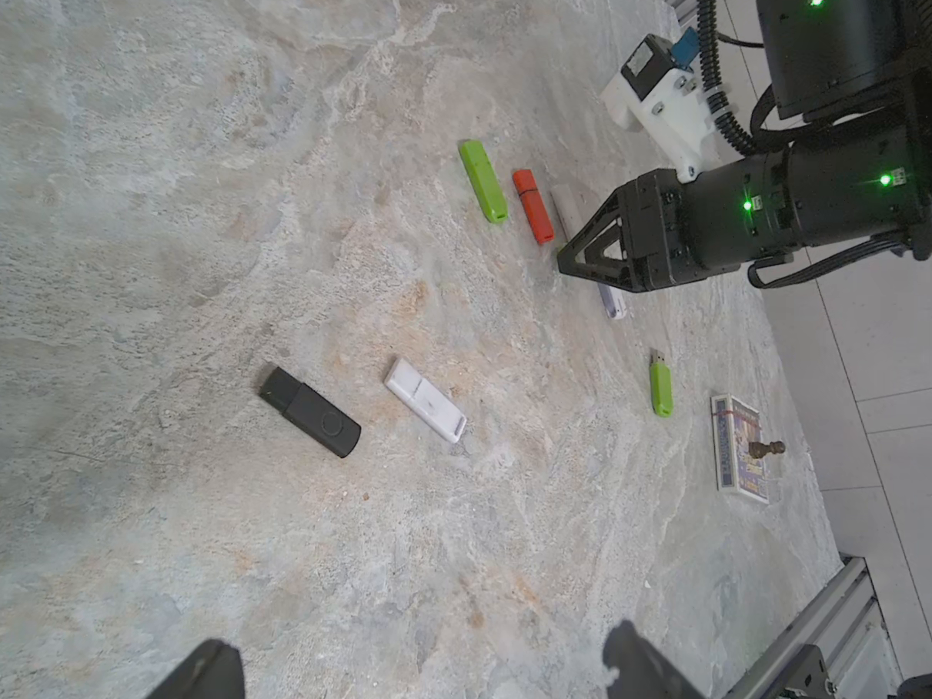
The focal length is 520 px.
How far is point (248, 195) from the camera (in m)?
0.26
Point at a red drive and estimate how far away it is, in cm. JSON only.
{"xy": [532, 205], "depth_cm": 39.1}
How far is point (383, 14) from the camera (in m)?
0.35
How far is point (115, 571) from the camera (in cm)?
19.4
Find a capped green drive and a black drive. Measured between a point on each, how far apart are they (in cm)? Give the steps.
Capped green drive: pixel (483, 182), depth ≈ 36.0 cm
Black drive: pixel (310, 413), depth ≈ 24.7 cm
Gap in the image plane ≈ 17.0 cm
Depth gap = 36.0 - 24.7 = 11.3 cm
Total distance = sqrt(gap in the image plane^2 + depth gap^2) = sqrt(17.0^2 + 11.3^2) = 20.4 cm
